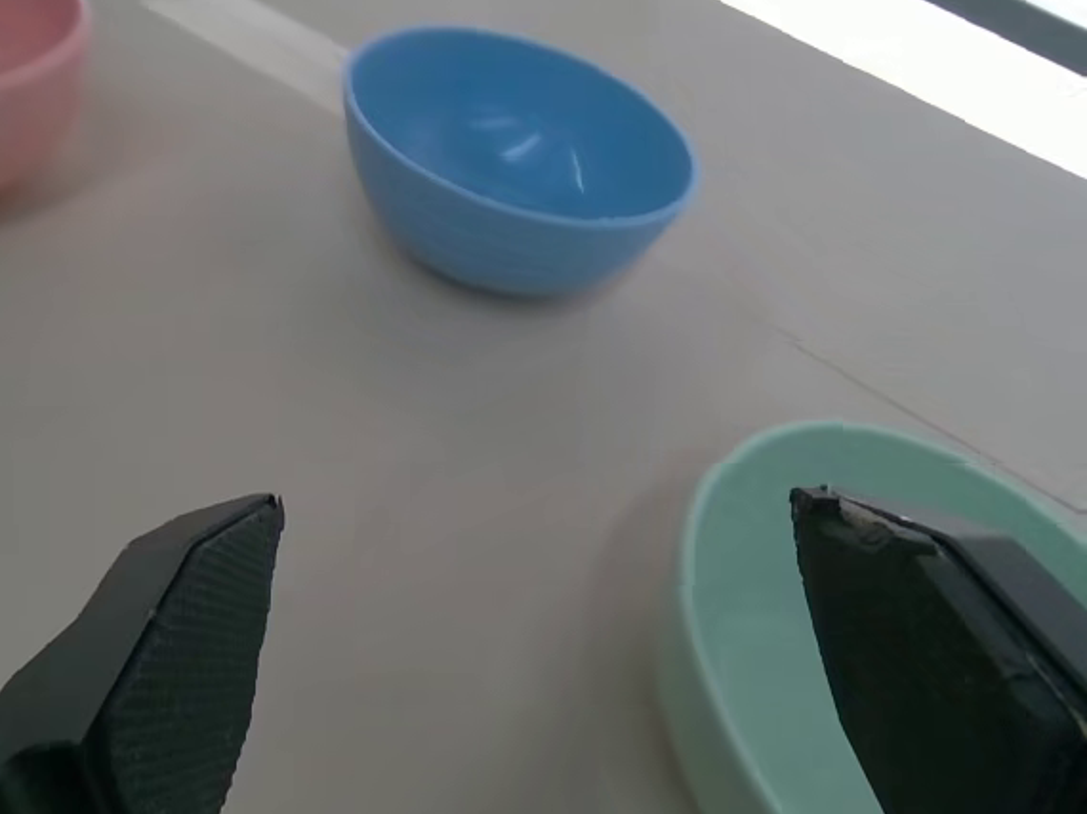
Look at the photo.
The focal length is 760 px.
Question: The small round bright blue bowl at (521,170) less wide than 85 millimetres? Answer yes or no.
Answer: No

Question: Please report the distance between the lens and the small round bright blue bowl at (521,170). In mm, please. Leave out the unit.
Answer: 319

